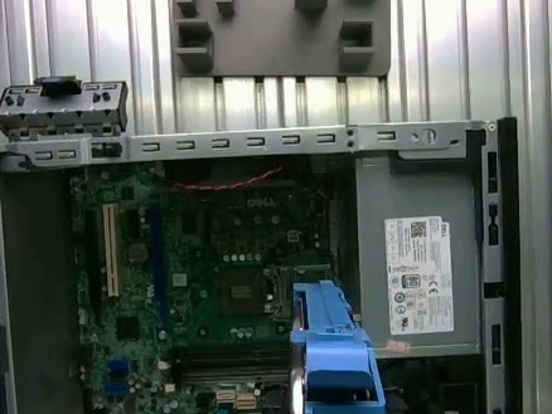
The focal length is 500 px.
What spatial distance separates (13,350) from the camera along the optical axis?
33.0 centimetres

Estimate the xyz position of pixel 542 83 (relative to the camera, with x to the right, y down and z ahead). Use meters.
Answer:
(0.257, -0.119, 0.475)

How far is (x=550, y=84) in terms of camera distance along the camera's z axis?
0.47 m

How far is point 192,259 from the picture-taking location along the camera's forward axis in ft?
1.54

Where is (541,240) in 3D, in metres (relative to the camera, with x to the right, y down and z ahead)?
(0.259, 0.033, 0.474)

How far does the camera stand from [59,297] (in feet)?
1.45

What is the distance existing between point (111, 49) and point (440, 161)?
0.34 meters

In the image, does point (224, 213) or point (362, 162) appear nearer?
point (362, 162)

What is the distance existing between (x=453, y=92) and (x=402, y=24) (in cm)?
8.1

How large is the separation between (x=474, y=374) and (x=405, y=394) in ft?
0.53

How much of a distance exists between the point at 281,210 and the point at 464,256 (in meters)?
0.19

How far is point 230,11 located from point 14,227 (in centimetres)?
26.8

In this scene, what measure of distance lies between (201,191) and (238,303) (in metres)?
0.11

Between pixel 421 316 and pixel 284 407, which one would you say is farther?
pixel 421 316

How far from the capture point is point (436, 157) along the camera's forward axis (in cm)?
31.1

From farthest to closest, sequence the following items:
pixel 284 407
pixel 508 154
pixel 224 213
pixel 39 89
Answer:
pixel 224 213
pixel 39 89
pixel 508 154
pixel 284 407

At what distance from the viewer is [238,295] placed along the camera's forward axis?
1.536 feet

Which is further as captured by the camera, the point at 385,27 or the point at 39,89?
the point at 385,27

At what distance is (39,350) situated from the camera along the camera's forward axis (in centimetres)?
39.5

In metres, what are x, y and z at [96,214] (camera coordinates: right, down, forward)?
(-0.167, 0.007, 0.469)

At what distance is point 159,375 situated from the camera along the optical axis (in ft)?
1.55

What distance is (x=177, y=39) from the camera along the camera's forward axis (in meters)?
0.44

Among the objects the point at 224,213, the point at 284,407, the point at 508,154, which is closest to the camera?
the point at 284,407
